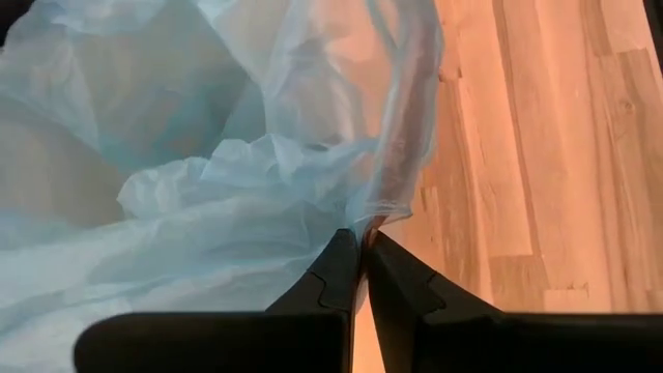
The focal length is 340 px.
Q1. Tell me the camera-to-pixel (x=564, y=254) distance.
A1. I'd estimate 33.3 cm.

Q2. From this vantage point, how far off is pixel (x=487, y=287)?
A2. The camera is 34.8 cm from pixel (x=487, y=287).

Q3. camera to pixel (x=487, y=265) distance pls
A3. Maybe 35.2 cm.

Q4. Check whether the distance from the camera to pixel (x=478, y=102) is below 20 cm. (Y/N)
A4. N

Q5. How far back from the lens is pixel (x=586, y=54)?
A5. Depth: 35.8 cm.

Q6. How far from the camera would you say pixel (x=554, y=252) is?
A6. Estimated at 33.5 cm.

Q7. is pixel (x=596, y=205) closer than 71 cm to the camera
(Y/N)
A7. Y

